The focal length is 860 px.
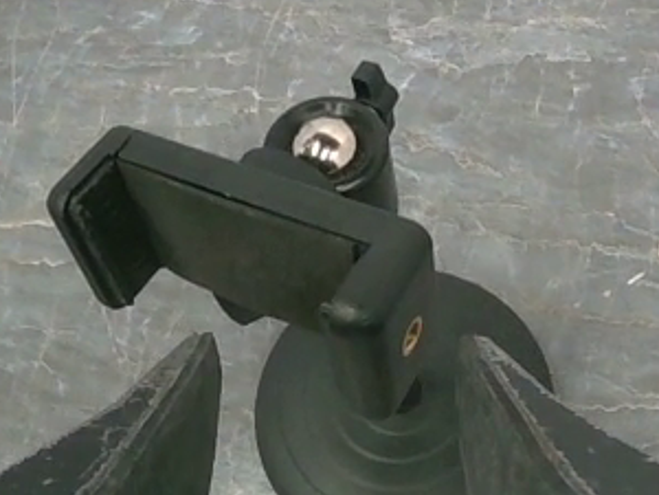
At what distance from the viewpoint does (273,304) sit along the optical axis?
0.174m

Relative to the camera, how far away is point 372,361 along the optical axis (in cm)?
14.6

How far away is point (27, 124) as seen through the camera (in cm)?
43.6

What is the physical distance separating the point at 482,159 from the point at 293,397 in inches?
5.38

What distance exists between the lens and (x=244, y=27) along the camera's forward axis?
0.443m

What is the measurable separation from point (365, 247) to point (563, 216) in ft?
0.764

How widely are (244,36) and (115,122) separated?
79 mm

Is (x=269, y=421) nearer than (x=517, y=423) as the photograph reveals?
No

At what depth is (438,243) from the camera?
0.363 metres

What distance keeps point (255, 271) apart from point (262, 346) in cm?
19.0

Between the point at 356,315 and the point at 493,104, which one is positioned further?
the point at 493,104

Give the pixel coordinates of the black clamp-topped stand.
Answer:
[310, 302]

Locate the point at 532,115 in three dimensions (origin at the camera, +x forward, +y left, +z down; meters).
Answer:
(0.386, -0.092, -0.060)

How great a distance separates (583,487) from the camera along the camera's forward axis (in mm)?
83

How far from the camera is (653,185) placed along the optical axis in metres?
0.359

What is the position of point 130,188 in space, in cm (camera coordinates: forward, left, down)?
(17.1, 3.9, -1.2)

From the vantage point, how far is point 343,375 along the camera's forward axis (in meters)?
0.151

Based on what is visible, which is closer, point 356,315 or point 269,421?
point 356,315
